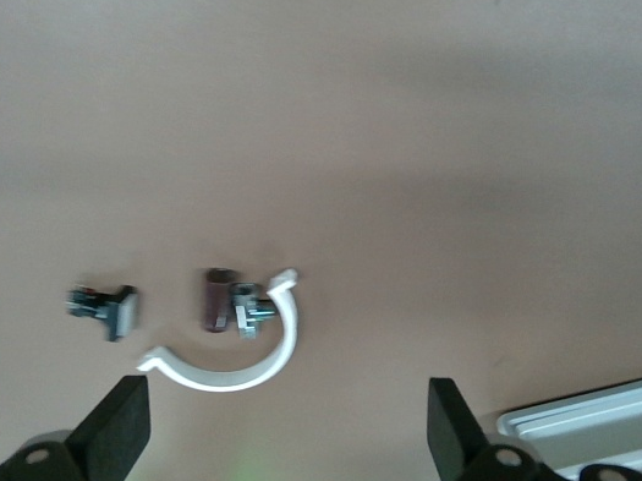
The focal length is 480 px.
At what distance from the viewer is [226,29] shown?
0.39 meters

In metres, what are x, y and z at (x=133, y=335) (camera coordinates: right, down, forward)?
(-0.203, 0.103, 0.514)

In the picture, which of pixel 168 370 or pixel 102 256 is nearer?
pixel 102 256

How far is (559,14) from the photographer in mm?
395

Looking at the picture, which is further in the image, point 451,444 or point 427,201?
point 427,201

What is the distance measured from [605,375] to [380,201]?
36.6cm

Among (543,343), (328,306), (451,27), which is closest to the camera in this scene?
(451,27)

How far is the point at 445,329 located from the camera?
53.2cm

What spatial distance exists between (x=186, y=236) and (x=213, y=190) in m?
0.06

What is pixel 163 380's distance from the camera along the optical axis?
54.2 centimetres

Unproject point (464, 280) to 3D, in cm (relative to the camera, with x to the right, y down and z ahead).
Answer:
(15.2, 4.3, 50.5)

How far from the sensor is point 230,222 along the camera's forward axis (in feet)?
1.52

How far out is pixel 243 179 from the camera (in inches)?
17.50

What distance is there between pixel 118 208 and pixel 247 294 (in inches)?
5.94

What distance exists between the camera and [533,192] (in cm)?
46.6

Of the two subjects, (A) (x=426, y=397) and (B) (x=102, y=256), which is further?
(A) (x=426, y=397)

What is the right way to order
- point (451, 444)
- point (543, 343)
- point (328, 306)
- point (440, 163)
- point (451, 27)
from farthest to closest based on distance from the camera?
point (543, 343) → point (328, 306) → point (440, 163) → point (451, 27) → point (451, 444)

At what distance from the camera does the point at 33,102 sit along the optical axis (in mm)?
404

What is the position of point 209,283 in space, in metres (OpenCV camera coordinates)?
(-0.111, 0.043, 0.474)

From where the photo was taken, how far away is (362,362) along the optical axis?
0.55 meters

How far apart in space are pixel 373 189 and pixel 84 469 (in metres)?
0.37

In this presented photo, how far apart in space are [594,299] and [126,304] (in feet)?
1.65

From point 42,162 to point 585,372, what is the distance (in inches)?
24.93
